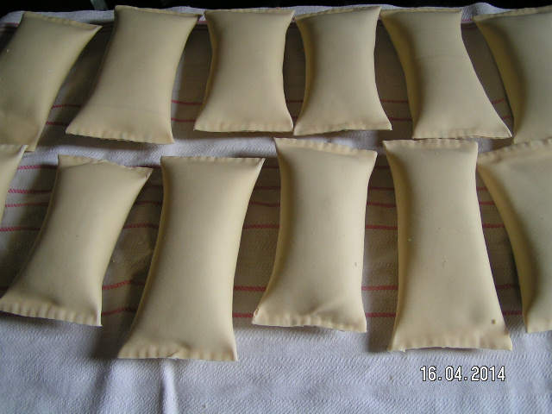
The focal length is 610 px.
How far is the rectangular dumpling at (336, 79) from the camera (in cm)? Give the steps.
Edges: (342, 8), (342, 130)
Actual size ≈ 11.4 cm
Apparent size = 130 - 8 = 122 px
Depth = focal length × actual size / apparent size = 610 × 11.4 / 122 = 57.0 cm
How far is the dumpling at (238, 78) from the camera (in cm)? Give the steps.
Edges: (243, 9), (243, 131)
Actual size ≈ 11.4 cm
Apparent size = 131 - 9 = 122 px
Depth = focal length × actual size / apparent size = 610 × 11.4 / 122 = 57.0 cm
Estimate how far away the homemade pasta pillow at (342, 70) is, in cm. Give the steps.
Edges: (342, 8), (342, 131)
Actual size ≈ 11.4 cm
Apparent size = 131 - 8 = 123 px
Depth = focal length × actual size / apparent size = 610 × 11.4 / 123 = 56.5 cm
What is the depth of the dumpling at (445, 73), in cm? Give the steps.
Edges: (428, 8), (463, 138)
Actual size ≈ 12.5 cm
Apparent size = √((463 - 428)² + (138 - 8)²) = 135 px
Depth = focal length × actual size / apparent size = 610 × 12.5 / 135 = 56.5 cm
